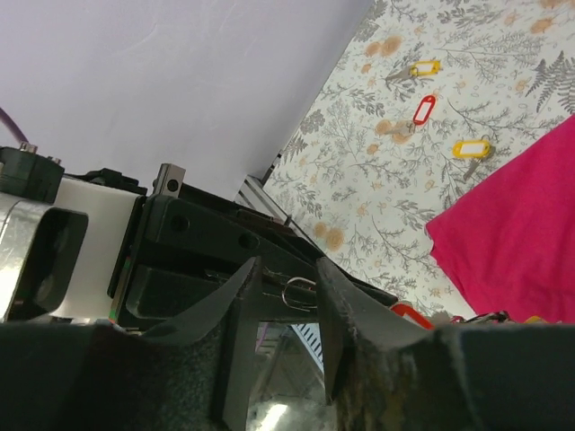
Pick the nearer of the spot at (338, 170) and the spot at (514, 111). The spot at (514, 111).
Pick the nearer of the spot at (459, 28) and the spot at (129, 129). The spot at (459, 28).
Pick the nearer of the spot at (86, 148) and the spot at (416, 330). The spot at (416, 330).
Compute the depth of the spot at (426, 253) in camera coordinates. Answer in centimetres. 46.8 centimeters.
